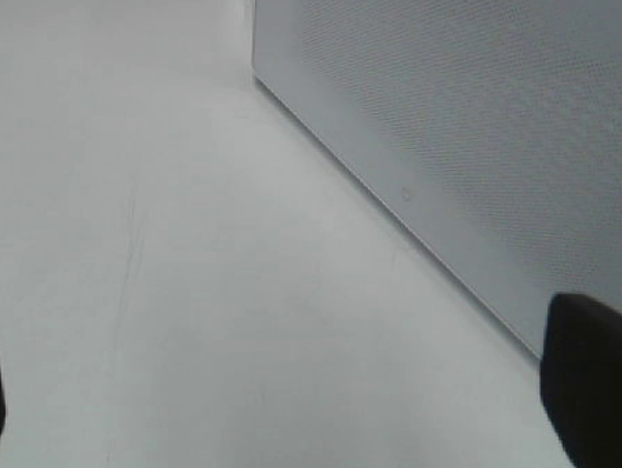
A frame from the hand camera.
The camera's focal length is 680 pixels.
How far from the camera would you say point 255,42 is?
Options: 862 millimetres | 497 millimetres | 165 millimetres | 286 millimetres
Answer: 497 millimetres
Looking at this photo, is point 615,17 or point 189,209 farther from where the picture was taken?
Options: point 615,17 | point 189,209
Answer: point 189,209
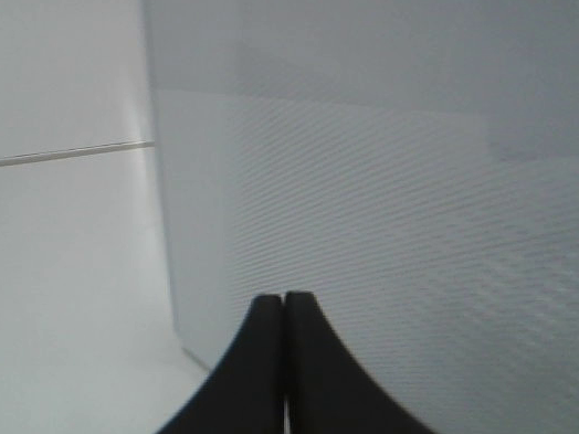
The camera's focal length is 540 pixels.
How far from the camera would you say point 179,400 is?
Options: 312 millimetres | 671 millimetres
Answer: 312 millimetres
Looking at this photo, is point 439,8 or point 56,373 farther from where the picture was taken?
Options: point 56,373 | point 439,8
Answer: point 56,373
